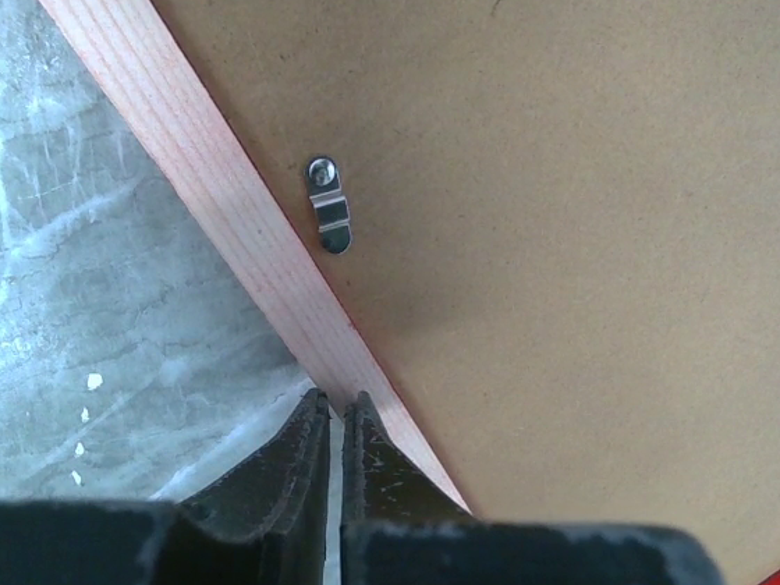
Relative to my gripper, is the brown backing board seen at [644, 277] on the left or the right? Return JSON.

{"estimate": "right"}

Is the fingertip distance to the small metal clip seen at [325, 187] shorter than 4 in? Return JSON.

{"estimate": true}

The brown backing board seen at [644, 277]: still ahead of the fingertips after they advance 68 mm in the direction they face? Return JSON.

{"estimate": false}

